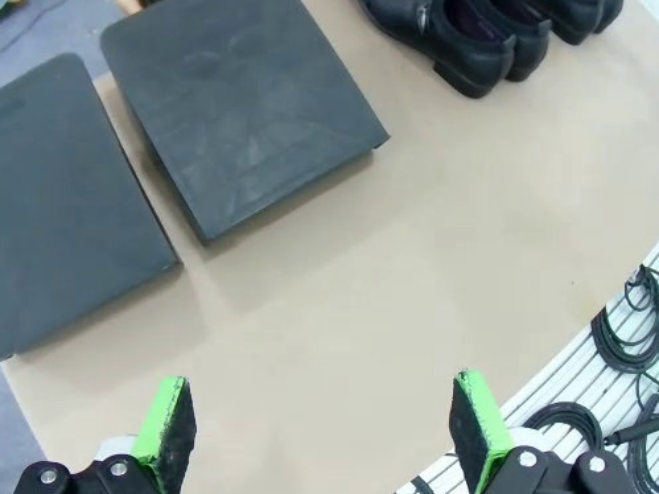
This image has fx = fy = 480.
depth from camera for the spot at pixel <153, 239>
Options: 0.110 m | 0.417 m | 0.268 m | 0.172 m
0.417 m
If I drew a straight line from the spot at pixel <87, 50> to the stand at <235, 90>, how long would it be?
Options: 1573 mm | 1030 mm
1573 mm
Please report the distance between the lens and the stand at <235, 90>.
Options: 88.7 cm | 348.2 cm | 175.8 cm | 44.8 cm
44.8 cm
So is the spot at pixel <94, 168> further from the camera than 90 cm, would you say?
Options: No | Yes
No
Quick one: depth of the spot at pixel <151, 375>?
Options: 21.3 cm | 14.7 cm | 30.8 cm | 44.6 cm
44.6 cm
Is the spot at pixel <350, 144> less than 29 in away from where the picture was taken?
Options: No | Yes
Yes
